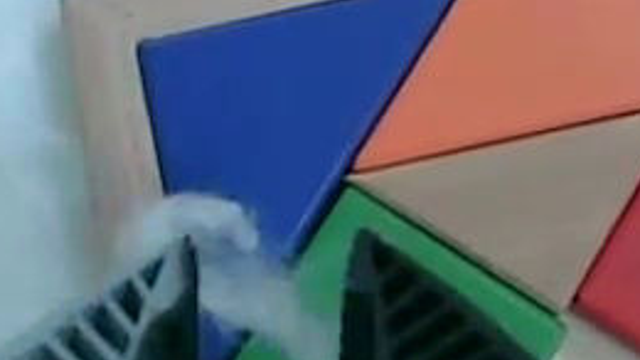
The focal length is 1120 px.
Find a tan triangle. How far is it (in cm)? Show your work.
Position in the image: (532, 205)
Opposite edges: (515, 142), (550, 303)
Size in pixels = sqrt((550 - 515)^2 + (303 - 142)^2) = 165 px
Physical size: about 2.1 cm
Depth = focal length * physical size / size in pixels = 1120 * 2.1 / 165 = 14.3 cm
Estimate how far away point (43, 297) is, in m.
0.149
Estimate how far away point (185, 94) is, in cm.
14.5
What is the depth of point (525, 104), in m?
0.143
